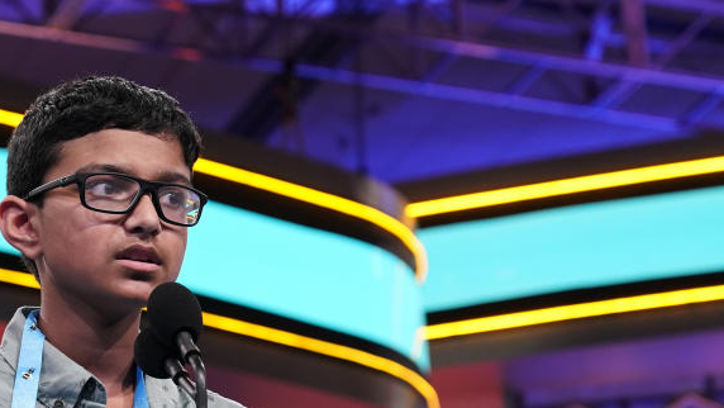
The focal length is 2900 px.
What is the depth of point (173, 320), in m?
2.816
